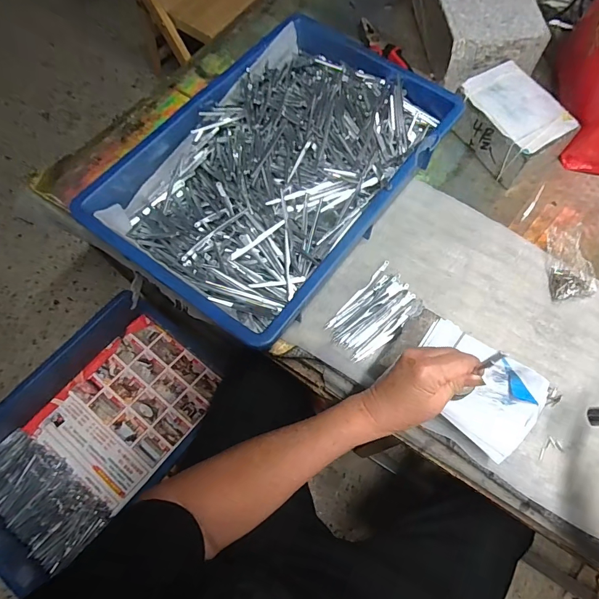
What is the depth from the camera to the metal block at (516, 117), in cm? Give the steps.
Edge pixels: (474, 76), (545, 155)
Physical span across the line of sight ≈ 15.3 cm
Span in the image = √((545 - 474)² + (155 - 76)²) = 106 px
Focal length ≈ 380 px
Depth = focal length × physical span / span in the image = 380 × 15.3 / 106 = 54.8 cm
